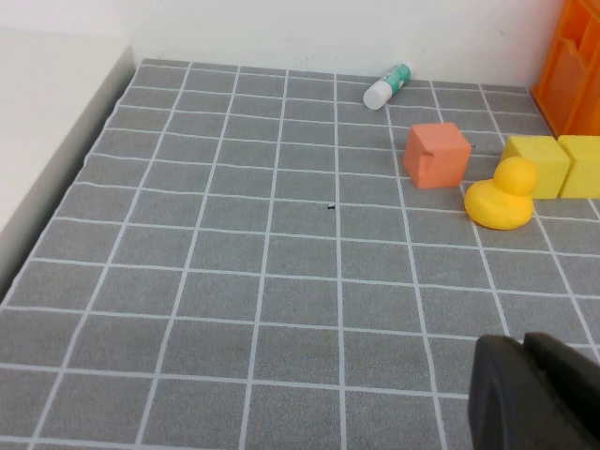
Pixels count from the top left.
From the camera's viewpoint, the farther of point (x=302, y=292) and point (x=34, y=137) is point (x=34, y=137).
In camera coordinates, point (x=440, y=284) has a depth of 0.393 m.
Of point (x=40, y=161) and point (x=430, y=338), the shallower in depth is point (x=430, y=338).
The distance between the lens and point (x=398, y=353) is 0.346 m.
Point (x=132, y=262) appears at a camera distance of 0.392 m.
